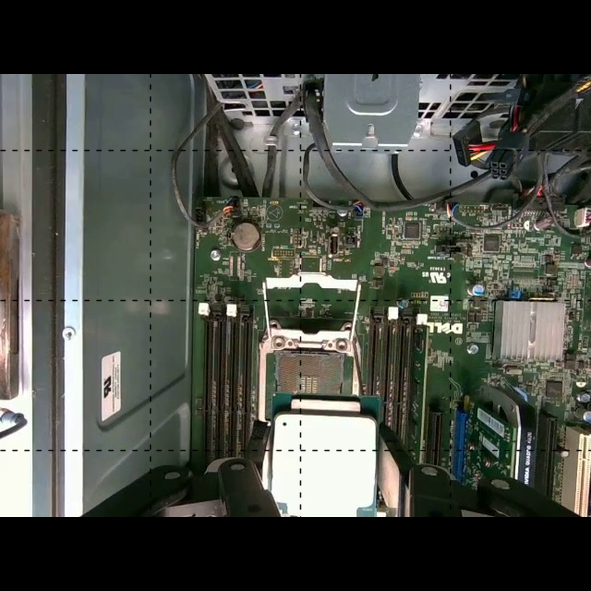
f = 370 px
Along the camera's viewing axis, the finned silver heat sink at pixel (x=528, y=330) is 258 millimetres out.
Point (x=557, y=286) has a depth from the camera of 266 millimetres.
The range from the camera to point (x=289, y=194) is 289 millimetres.
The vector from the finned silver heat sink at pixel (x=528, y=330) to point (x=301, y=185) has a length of 198 millimetres.
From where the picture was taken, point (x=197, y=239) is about 279 millimetres away.
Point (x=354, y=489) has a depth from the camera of 143 millimetres.
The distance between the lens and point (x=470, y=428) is 256 millimetres.
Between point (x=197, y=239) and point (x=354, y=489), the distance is 207 millimetres.
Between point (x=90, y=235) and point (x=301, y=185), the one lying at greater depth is point (x=301, y=185).
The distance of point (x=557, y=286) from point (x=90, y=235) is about 301 millimetres.
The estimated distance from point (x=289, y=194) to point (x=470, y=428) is 219 millimetres.
